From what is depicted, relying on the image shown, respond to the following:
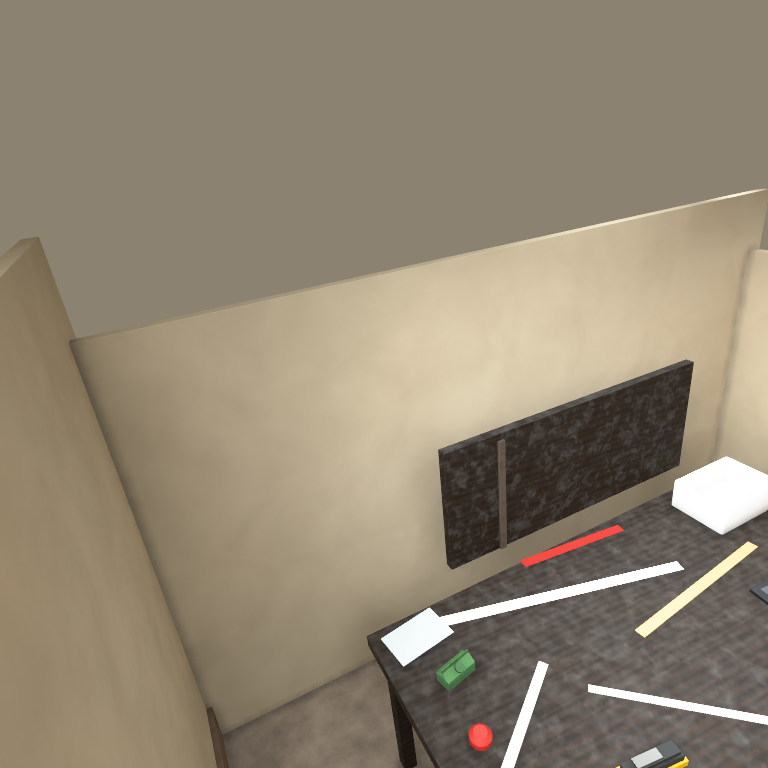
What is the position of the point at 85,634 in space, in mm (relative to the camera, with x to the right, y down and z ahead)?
(-508, 426, 920)

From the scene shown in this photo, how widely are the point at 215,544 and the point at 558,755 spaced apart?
134.7 cm

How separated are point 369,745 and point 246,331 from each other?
184.8 cm

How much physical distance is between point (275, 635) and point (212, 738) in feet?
1.471

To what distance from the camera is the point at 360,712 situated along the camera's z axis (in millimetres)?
2470

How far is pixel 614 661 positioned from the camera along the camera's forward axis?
5.748ft

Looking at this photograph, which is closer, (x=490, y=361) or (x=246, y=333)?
(x=246, y=333)

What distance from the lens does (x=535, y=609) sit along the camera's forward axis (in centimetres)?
197.0

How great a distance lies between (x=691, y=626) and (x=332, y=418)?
57.28 inches

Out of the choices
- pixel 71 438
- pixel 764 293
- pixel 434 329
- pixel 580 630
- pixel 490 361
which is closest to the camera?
pixel 71 438

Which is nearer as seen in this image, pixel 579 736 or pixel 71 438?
pixel 71 438

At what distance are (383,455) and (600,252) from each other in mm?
1339

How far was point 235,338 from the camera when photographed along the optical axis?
185.6 centimetres

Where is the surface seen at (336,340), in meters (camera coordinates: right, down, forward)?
(-0.178, -0.163, 2.024)

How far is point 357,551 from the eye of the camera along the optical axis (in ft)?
7.943

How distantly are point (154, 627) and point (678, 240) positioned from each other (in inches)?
108.74

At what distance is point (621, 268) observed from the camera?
253.7 cm

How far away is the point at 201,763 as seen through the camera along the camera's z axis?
176.3 centimetres

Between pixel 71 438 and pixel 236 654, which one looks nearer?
pixel 71 438

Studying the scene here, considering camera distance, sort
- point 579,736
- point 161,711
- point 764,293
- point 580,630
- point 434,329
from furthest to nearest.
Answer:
point 764,293
point 434,329
point 580,630
point 579,736
point 161,711

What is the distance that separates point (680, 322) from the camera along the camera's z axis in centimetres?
285.7

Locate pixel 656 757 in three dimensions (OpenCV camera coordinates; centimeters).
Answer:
(71.8, 98.5, 142.6)

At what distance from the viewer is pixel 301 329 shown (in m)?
1.949
